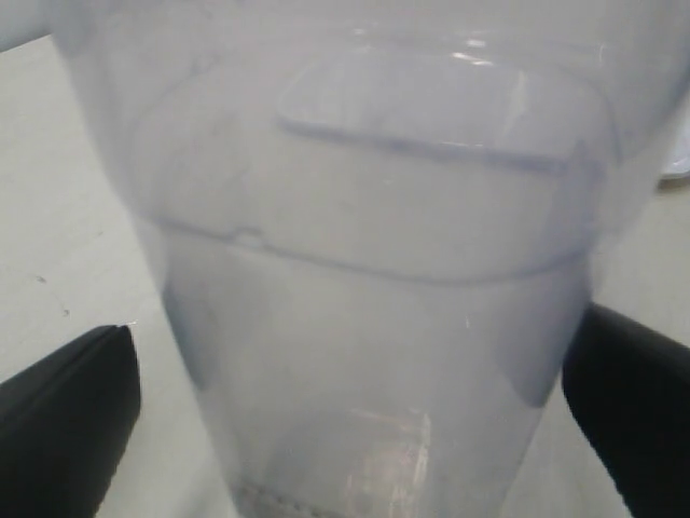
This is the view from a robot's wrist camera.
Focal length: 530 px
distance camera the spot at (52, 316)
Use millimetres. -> About 213 millimetres.
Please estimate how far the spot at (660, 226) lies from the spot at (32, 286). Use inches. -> My estimate is 11.3 inches.
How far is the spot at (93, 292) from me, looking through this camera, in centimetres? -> Depth: 22.4 centimetres.
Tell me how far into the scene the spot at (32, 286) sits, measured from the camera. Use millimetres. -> 227 millimetres.
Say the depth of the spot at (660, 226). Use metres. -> About 0.257 metres from the camera.
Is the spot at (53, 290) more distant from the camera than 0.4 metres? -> No.
